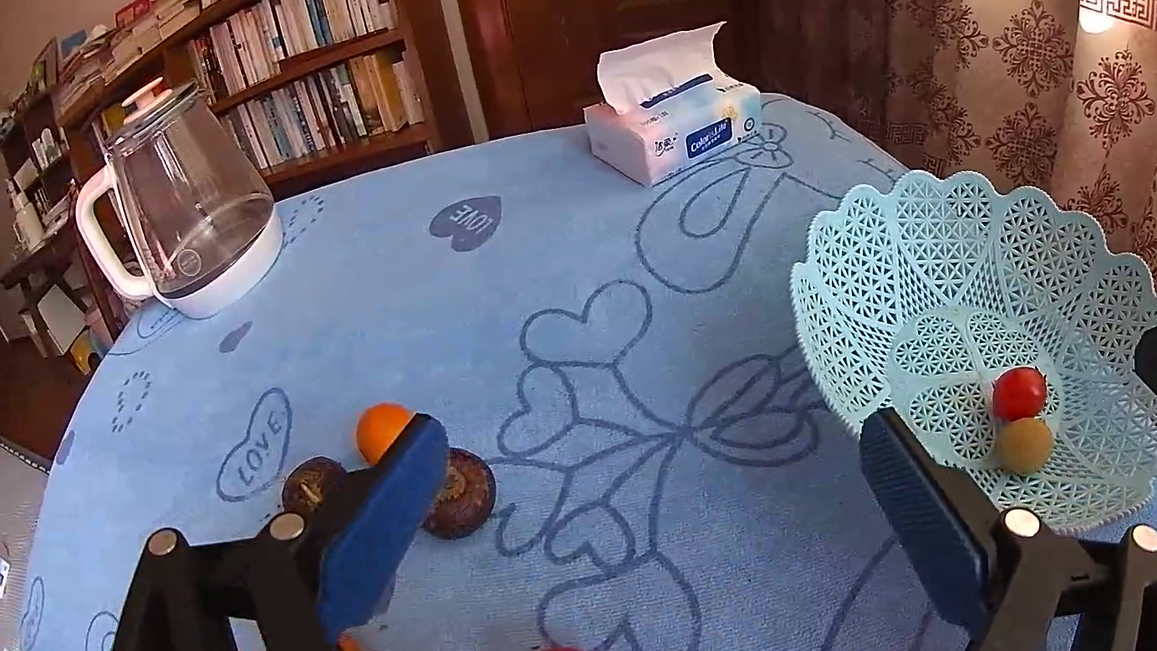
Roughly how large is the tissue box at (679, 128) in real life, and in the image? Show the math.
Actual size ≈ 15.0 cm
Endpoints: (592, 152), (761, 106)
Apparent size = √((761 - 592)² + (152 - 106)²) = 175 px
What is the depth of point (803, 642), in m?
0.14
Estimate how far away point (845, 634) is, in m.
0.14
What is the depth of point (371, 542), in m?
0.07
